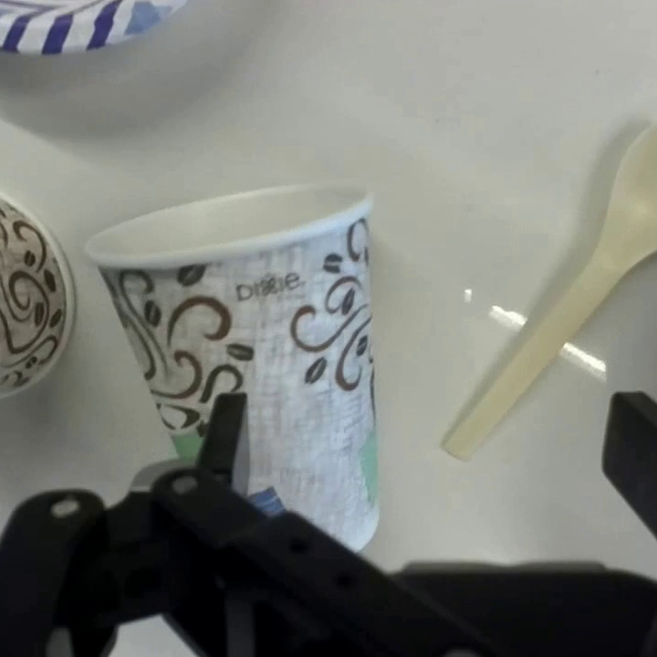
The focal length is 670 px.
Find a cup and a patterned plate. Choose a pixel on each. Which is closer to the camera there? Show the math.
Cup: pixel (233, 270), depth ≈ 17.3 cm
Patterned plate: pixel (22, 26), depth ≈ 20.0 cm
Comparison: 17.3 < 20.0
Answer: cup
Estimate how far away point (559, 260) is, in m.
0.236
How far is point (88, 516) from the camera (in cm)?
10.6
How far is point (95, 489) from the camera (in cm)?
27.6
